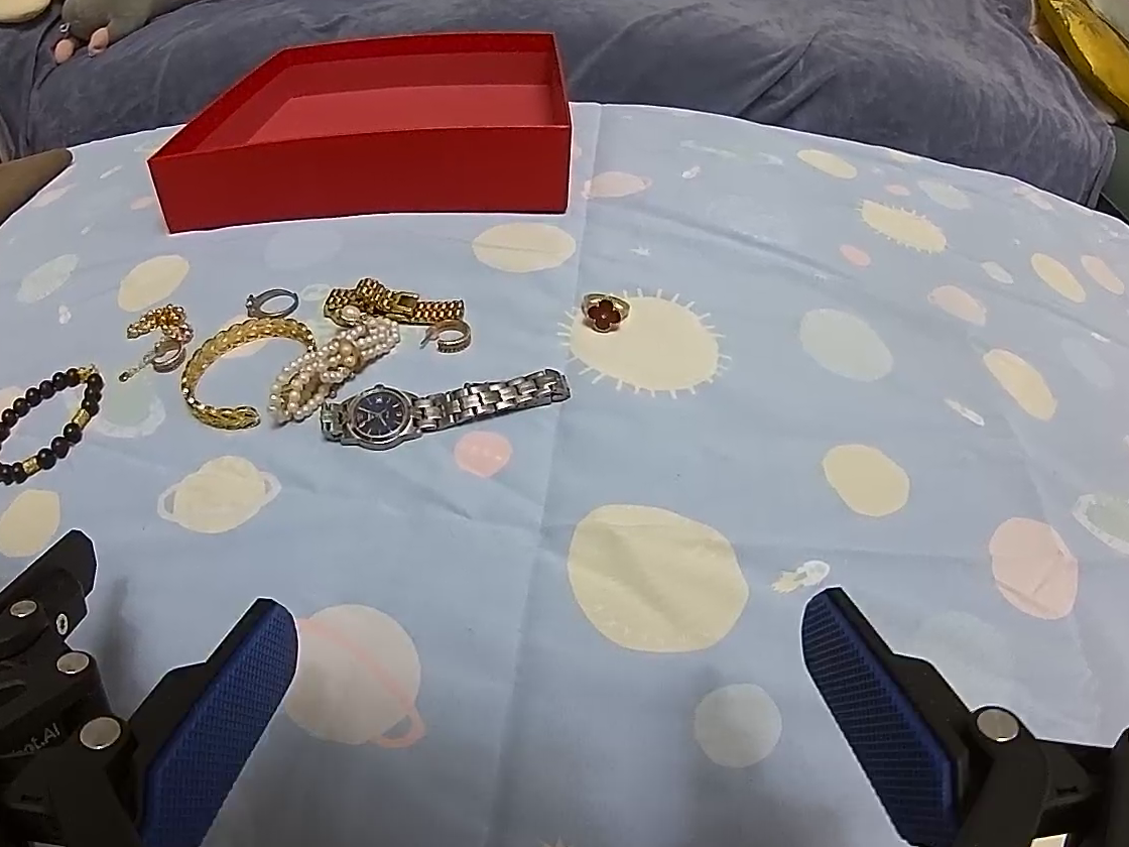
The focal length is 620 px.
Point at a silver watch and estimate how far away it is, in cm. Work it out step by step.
Pixel: (378, 418)
Edge pixels: (323, 433), (555, 370)
Size in the image = √((555 − 323)² + (433 − 370)²) = 240 px
Actual size ≈ 8.9 cm
Distance = focal length × actual size ÷ size in the image = 620 × 8.9 ÷ 240 = 23.0 cm
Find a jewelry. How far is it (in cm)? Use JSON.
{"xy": [87, 413], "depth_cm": 21.1}
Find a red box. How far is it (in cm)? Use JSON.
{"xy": [495, 104], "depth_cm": 44.4}
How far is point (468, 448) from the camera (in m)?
0.210
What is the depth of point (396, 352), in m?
0.243
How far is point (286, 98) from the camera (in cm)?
46.3
